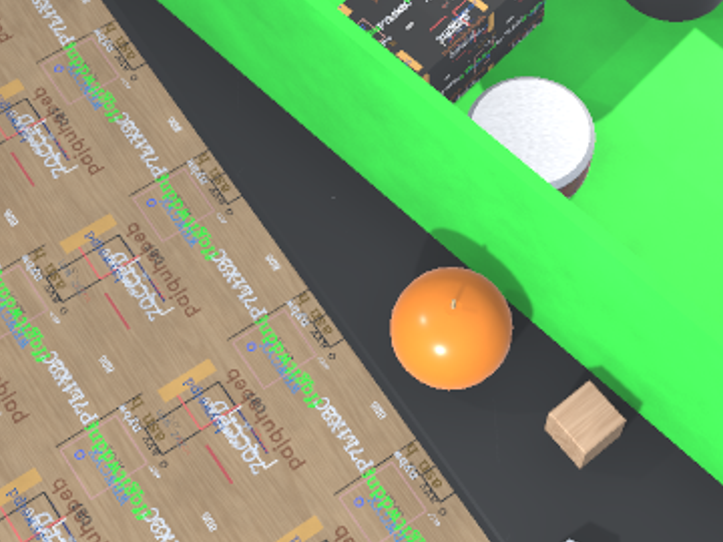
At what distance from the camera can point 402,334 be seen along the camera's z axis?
973 millimetres

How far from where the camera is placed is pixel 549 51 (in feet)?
3.62

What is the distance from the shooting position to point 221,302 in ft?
5.64

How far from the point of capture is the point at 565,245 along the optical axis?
902 mm

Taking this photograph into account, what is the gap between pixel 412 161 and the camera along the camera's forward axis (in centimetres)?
98.5

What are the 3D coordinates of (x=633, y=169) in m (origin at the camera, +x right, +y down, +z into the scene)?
(0.179, -0.067, 1.067)

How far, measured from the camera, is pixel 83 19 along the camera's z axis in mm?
1854

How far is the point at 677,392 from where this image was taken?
3.063 ft

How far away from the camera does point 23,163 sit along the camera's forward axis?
5.858 ft
